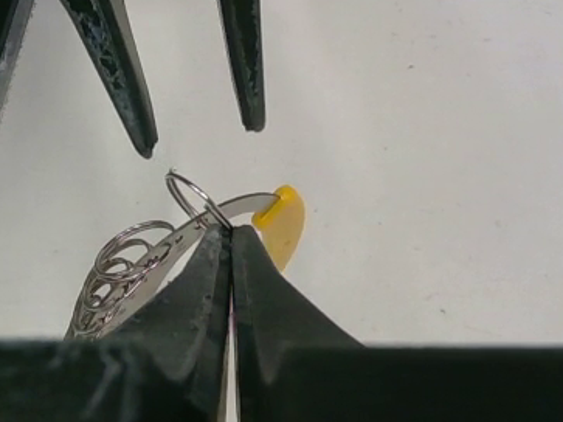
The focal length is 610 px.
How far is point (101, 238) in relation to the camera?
1.011ft

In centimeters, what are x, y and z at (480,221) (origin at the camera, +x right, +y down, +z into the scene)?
(12.3, 0.6, 38.7)

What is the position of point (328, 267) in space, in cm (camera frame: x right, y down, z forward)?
(2.5, 3.1, 33.8)

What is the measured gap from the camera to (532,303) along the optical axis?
0.364 meters

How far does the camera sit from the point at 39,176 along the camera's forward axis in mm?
316

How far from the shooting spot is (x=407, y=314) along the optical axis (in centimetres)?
33.7

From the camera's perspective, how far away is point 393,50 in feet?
1.493

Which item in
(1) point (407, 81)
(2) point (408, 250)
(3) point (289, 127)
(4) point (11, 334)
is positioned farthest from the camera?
(1) point (407, 81)

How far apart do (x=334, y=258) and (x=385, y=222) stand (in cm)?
4.5

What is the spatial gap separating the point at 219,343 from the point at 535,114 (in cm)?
43.9

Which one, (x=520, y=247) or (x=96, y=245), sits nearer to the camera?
(x=96, y=245)

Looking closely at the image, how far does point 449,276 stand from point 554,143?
0.531ft

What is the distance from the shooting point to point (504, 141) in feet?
1.421

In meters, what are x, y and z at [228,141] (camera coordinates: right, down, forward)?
(-0.032, -0.042, 0.364)

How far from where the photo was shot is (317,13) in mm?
455

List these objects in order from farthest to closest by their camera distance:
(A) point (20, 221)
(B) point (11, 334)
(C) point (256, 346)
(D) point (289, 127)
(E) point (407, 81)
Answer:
(E) point (407, 81) → (D) point (289, 127) → (A) point (20, 221) → (B) point (11, 334) → (C) point (256, 346)

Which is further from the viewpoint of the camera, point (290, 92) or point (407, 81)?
point (407, 81)

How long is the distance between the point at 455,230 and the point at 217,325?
1.014 ft

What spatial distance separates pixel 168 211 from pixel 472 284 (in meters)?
0.179

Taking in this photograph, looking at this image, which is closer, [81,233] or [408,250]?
[81,233]

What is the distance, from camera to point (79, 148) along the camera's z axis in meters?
0.333

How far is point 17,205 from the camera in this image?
304 millimetres

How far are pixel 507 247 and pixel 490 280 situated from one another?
0.099 ft
